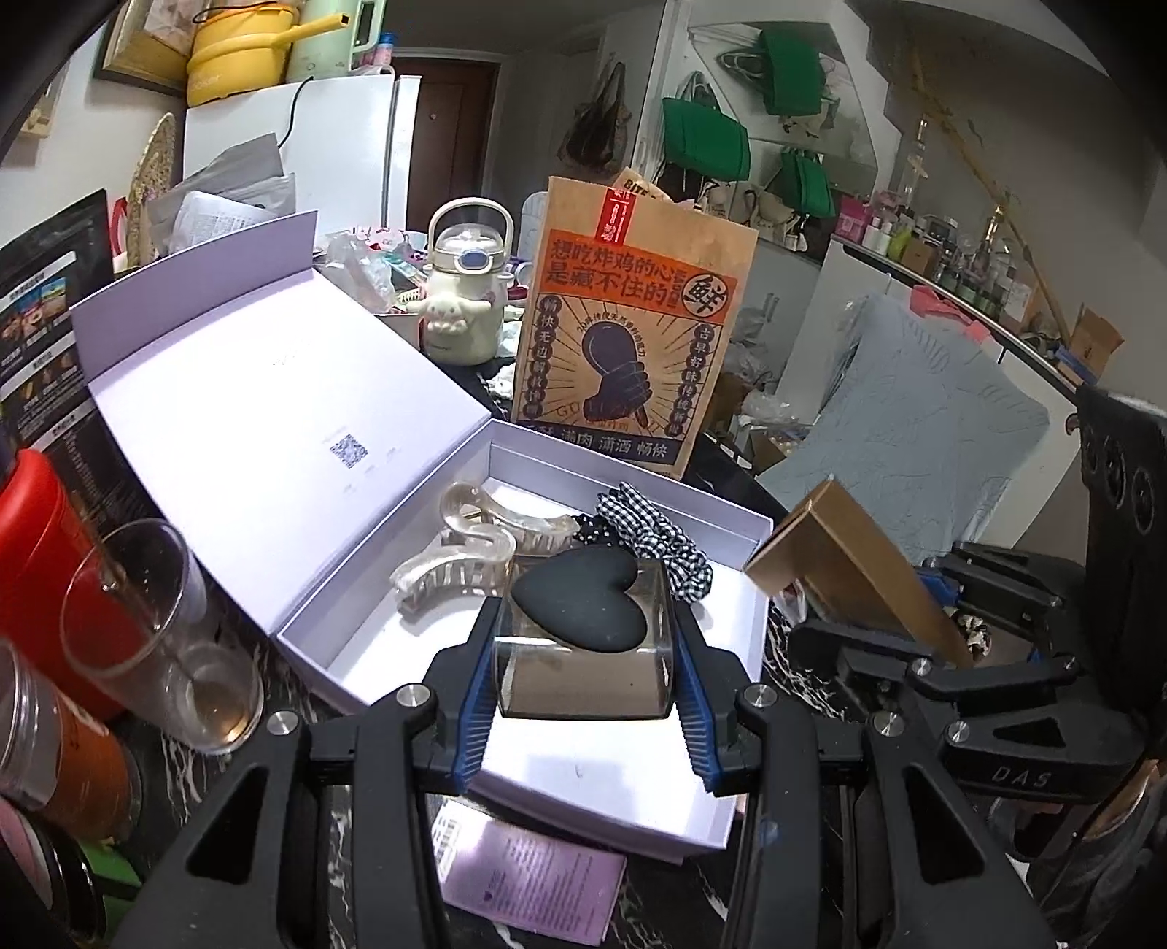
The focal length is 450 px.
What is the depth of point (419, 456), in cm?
27.0
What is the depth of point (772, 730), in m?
0.065
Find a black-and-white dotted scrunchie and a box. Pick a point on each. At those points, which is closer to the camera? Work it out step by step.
Black-and-white dotted scrunchie: at (646, 531), depth ~ 27.9 cm
Box: at (228, 387), depth ~ 20.9 cm
Compare the depths: 20.9 < 27.9
Closer to the camera: box
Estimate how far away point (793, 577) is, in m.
0.133
